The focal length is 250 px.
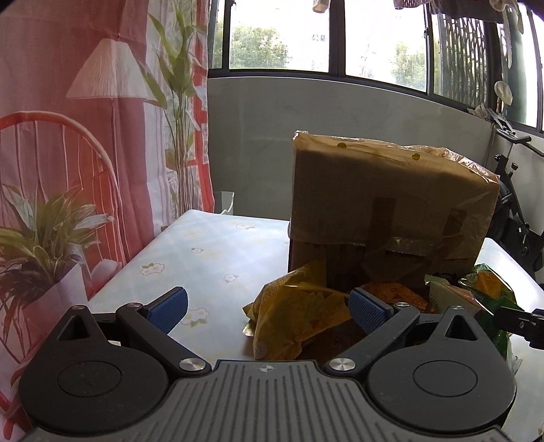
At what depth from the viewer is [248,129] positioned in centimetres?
144.9

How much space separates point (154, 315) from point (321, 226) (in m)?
0.24

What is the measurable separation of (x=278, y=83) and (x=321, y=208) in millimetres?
1321

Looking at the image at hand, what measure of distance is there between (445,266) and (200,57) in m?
0.85

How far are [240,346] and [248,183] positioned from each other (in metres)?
1.40

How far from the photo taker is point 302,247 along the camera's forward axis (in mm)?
323

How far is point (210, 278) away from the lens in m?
0.40

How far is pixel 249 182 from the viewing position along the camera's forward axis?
1.60 metres

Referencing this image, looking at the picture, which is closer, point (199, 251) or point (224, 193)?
point (199, 251)

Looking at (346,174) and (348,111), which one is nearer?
(346,174)

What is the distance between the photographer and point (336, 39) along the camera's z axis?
127.8 cm

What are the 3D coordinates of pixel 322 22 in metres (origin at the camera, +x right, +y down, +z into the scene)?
(0.362, -1.354, 1.222)

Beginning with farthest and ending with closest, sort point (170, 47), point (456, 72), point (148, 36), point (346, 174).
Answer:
point (456, 72)
point (170, 47)
point (148, 36)
point (346, 174)

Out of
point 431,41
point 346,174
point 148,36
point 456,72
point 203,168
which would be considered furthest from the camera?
point 456,72

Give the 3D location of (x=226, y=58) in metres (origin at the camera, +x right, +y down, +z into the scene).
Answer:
(-0.264, -1.094, 1.343)

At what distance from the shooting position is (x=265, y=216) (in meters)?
1.71

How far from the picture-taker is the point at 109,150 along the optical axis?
377mm

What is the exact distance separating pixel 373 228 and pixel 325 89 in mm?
1341

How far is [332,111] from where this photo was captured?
54.27 inches

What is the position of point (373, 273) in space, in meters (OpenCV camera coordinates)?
(0.134, 0.055, 0.297)

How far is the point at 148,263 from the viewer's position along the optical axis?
426mm

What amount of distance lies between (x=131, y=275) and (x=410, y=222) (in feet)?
1.43

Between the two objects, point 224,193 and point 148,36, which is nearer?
point 148,36
